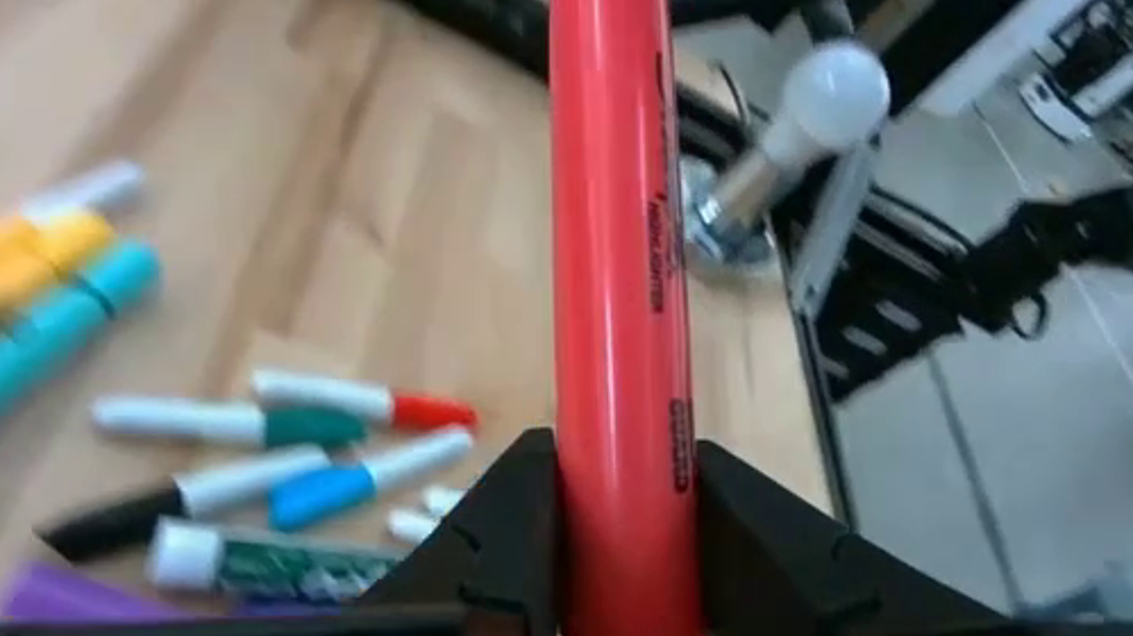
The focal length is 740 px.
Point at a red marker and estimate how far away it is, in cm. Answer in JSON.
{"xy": [623, 266], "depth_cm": 9.3}
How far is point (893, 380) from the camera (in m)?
2.271
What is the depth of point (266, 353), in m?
0.285
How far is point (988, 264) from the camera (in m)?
0.651
